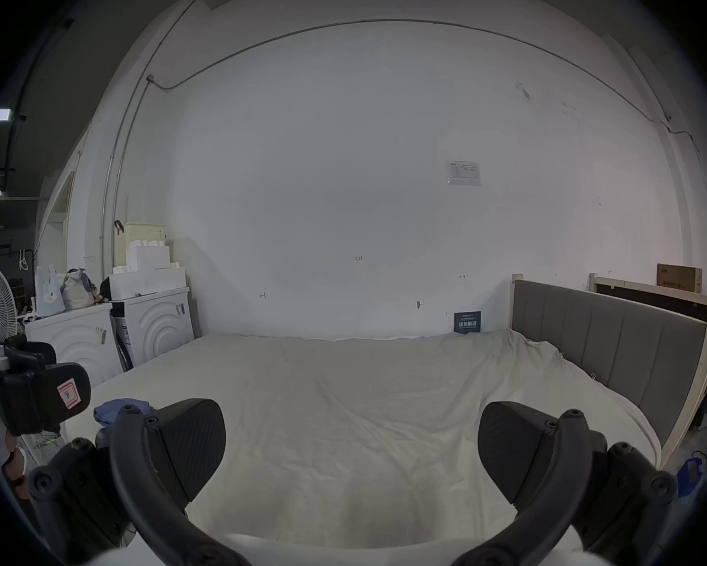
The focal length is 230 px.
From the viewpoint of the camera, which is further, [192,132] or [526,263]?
[192,132]

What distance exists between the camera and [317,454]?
0.43 m

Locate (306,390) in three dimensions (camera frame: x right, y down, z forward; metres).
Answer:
(-0.163, 0.368, 0.715)

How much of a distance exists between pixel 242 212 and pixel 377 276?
1.01 metres

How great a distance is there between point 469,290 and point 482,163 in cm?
80.9

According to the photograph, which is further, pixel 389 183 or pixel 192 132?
pixel 192 132

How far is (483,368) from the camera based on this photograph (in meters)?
0.74

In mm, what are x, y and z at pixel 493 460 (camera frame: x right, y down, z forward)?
(54, 67, 58)

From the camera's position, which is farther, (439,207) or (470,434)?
(439,207)

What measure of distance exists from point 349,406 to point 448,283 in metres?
0.94

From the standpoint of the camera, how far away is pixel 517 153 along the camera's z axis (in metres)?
1.11

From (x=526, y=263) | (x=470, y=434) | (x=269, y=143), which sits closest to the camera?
(x=470, y=434)

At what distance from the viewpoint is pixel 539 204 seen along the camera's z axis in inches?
44.54

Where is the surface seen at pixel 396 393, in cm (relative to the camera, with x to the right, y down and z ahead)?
(13.8, 35.8, 67.4)

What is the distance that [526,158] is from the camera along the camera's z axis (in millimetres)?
1108

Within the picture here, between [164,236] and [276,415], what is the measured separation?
1626 millimetres

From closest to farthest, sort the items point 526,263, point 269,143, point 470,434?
point 470,434 < point 526,263 < point 269,143

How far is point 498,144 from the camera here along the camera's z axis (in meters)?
1.13

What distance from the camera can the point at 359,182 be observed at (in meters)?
1.28

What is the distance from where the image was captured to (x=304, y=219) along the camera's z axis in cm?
134.4

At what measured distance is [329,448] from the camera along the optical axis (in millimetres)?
450

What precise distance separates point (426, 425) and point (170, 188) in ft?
7.79

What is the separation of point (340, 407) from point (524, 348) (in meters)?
0.83
